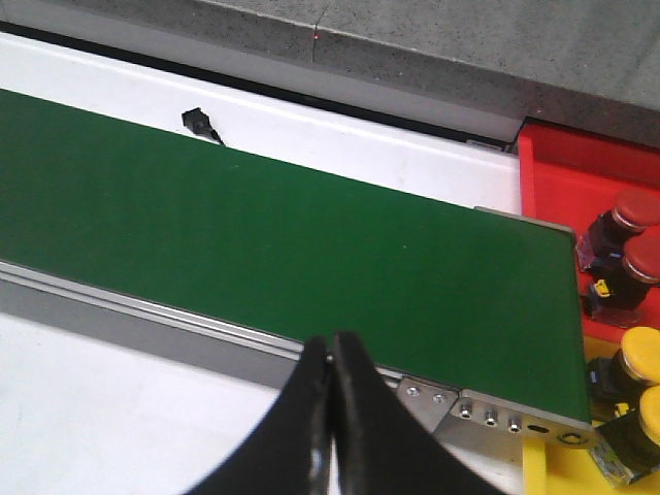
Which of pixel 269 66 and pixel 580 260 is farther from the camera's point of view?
pixel 269 66

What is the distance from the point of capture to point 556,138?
514 mm

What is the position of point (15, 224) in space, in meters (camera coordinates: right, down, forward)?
(-0.199, -0.007, 0.327)

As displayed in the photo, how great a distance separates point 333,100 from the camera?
1.823 feet

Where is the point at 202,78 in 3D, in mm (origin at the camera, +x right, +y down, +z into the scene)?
(-140, -176, 573)

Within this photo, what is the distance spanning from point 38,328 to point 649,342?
15.83 inches

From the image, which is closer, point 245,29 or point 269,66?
point 245,29

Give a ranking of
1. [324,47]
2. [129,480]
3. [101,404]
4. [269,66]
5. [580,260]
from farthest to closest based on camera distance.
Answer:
[269,66] → [324,47] → [580,260] → [101,404] → [129,480]

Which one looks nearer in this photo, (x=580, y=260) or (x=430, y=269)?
(x=430, y=269)

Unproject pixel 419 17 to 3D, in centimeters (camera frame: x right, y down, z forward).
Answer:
(9.4, -22.2, 52.0)

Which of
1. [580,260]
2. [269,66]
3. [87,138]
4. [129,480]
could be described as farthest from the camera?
[269,66]

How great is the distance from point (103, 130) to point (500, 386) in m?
0.333

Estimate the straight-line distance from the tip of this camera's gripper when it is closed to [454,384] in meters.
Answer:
0.196

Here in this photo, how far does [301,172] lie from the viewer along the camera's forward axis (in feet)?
1.268

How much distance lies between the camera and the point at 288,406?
0.082 m

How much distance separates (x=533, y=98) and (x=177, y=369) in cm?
39.2

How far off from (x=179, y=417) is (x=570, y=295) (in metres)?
0.270

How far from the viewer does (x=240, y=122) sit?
0.529 m

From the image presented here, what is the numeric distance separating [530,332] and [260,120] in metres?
0.344

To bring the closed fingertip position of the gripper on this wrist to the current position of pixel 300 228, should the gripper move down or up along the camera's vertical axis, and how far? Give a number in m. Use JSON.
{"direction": "up", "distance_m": 0.037}

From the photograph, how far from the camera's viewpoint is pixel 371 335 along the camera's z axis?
305 millimetres

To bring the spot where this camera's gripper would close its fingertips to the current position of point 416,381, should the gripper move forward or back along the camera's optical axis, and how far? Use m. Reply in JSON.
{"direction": "forward", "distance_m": 0.176}

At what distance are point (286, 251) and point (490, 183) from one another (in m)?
0.267

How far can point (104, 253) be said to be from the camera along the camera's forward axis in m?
0.321

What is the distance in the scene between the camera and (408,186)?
496 millimetres

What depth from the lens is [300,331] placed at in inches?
11.86

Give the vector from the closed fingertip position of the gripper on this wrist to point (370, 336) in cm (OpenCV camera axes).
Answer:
(2.3, 2.9, 18.8)
